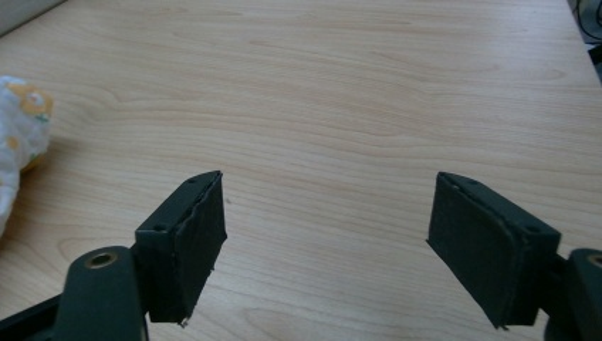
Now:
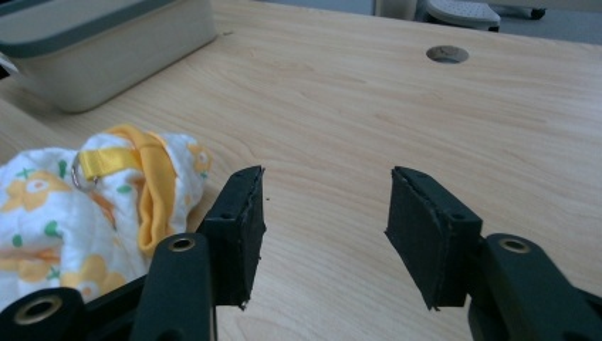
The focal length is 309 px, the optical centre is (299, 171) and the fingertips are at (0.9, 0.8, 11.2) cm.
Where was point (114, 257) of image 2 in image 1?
out of view
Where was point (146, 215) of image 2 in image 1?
out of view
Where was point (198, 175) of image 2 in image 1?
[31, 118]
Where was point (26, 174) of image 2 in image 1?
out of view
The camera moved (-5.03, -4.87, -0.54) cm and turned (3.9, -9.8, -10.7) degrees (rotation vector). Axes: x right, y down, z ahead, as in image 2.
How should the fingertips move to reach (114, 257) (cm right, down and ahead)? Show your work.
Same point in image 1: out of view, so can't triangulate
Estimated depth ≈ 15.5 cm
Right of the camera = (x - centre x) × depth / focal length = (114 - 299) × 15.5 / 309 = -9.3 cm
Down from the camera = (y - centre y) × depth / focal length = (257 - 171) × 15.5 / 309 = 4.3 cm
Offset = (right, down, depth) - fingertips = (-9.3, 4.3, 15.5) - (0.9, 0.8, 11.2) = (-10.2, 3.5, 4.3) cm
Between the fingers? no
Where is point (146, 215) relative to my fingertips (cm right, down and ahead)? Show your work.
Same point in image 1: out of view, so can't triangulate
Estimated depth ≈ 17.9 cm
Right of the camera = (x - centre x) × depth / focal length = (146 - 299) × 17.9 / 309 = -8.9 cm
Down from the camera = (y - centre y) × depth / focal length = (215 - 171) × 17.9 / 309 = 2.5 cm
Offset = (right, down, depth) - fingertips = (-8.9, 2.5, 17.9) - (0.9, 0.8, 11.2) = (-9.8, 1.7, 6.7) cm
Between the fingers? no
